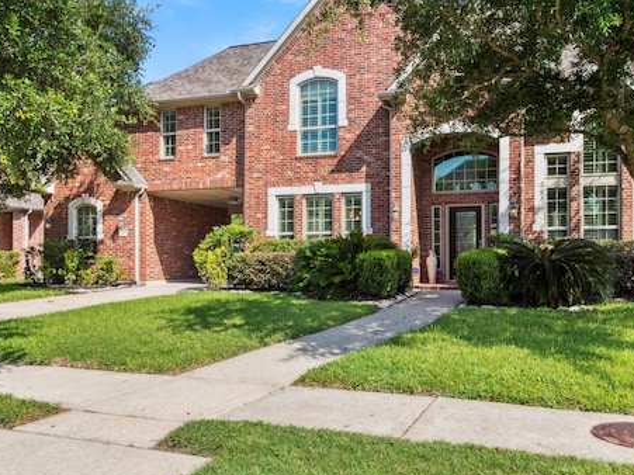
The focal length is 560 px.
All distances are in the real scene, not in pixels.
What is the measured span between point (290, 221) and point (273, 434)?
42.1 feet

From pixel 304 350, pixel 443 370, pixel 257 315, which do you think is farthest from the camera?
pixel 257 315

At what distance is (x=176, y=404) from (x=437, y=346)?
3462 mm

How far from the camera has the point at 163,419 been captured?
483 centimetres

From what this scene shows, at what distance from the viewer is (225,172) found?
18002mm

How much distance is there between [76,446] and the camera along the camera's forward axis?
422 centimetres

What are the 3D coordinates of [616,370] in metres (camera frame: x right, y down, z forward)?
(3.15, 1.40, 5.85)

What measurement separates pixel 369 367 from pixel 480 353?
1.44 m

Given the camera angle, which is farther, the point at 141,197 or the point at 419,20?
the point at 141,197

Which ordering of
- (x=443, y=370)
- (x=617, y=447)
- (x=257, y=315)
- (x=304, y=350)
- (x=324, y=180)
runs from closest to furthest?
(x=617, y=447) < (x=443, y=370) < (x=304, y=350) < (x=257, y=315) < (x=324, y=180)

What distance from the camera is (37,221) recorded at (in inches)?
1054

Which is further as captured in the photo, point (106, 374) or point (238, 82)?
point (238, 82)

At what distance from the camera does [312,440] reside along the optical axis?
4.14 meters

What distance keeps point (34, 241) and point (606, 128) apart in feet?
76.6

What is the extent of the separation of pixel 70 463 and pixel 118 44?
20570 mm

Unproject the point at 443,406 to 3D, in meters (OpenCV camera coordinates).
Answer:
(1.16, 1.55, 5.08)

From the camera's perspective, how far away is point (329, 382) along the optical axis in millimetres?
5949

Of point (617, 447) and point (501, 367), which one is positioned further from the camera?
point (501, 367)

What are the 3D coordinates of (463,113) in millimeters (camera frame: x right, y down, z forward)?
(2761, -2346, 10640)

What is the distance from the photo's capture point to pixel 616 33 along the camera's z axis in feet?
25.7

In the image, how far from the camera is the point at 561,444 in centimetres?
407

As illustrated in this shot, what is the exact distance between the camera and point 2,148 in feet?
17.7

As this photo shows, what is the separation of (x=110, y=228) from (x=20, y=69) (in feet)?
46.4
